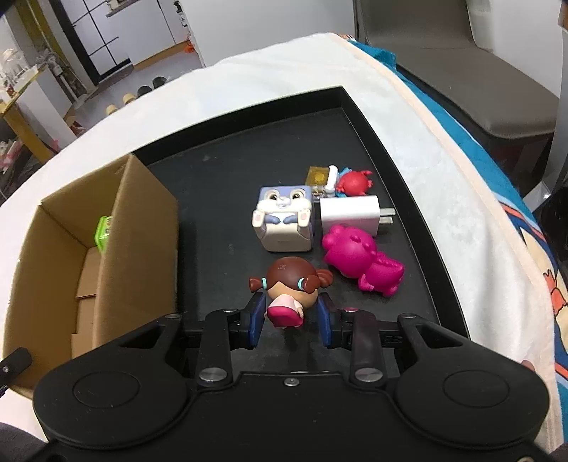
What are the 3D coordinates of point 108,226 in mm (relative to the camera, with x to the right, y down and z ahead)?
(-175, -8, 209)

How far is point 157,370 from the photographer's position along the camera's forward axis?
2.10 inches

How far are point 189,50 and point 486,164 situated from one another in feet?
8.546

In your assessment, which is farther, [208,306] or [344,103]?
[344,103]

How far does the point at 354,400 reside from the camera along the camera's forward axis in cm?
4.8

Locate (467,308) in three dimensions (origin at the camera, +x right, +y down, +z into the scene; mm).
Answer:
(148, 62, 181)

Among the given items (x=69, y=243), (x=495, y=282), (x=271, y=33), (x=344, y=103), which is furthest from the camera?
(x=271, y=33)

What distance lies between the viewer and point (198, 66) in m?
1.649

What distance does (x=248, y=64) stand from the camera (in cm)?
46.2

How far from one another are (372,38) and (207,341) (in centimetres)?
74.1

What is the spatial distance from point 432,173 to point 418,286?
0.126 meters

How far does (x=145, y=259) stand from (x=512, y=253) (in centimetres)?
31.3

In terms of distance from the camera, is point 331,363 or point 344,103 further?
point 344,103

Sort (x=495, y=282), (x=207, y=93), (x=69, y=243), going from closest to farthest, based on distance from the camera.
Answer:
(x=495, y=282)
(x=69, y=243)
(x=207, y=93)

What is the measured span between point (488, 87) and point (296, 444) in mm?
632

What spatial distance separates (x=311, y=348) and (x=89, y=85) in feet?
12.188

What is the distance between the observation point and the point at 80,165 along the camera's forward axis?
41.6cm

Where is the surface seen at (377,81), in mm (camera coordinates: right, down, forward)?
(134, -239, 348)

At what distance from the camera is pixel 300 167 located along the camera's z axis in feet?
0.947

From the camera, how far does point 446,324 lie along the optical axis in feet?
0.582

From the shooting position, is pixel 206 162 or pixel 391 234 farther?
pixel 206 162

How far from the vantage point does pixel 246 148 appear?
1.052ft

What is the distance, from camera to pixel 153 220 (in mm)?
196
